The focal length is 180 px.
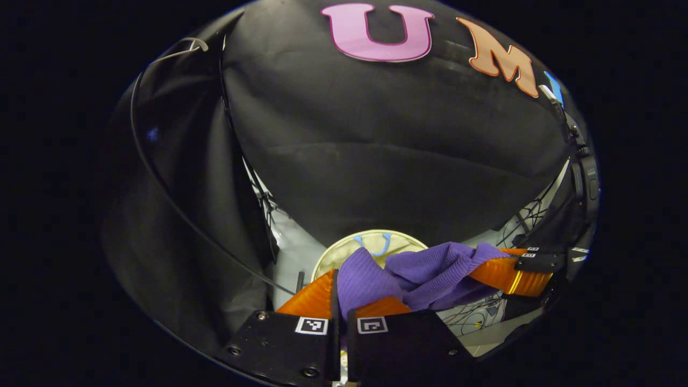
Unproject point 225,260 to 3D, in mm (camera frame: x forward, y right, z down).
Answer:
(399, -361, 224)

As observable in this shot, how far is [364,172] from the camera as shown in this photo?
53.1cm

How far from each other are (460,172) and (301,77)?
0.598 meters

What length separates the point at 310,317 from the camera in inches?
2.92

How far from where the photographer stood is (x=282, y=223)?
34.61 inches

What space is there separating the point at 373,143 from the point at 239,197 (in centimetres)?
49.0

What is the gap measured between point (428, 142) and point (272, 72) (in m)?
0.539

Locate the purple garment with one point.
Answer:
(430, 271)

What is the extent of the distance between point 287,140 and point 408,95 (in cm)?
40.5

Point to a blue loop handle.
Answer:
(379,244)

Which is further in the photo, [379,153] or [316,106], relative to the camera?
[379,153]

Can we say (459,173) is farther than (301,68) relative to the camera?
Yes

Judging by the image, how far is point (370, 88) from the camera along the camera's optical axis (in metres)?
0.387

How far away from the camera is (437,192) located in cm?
52.7

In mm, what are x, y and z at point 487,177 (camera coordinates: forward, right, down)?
(440, 497, -71)

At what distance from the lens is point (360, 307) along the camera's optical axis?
8.7cm

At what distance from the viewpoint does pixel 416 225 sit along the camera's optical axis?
0.616 metres

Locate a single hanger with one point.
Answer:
(203, 45)

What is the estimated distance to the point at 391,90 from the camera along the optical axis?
15.18 inches

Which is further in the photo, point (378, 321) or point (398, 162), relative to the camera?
point (398, 162)
